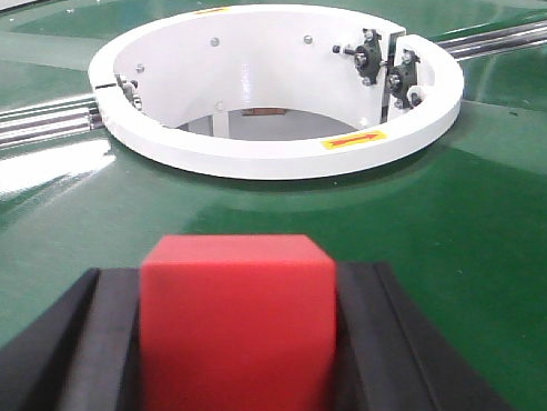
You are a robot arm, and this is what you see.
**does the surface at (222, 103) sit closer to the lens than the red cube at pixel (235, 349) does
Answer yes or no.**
no

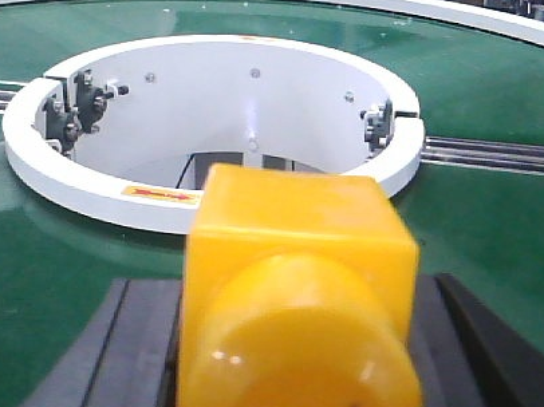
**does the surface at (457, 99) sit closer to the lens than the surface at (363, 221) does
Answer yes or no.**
no

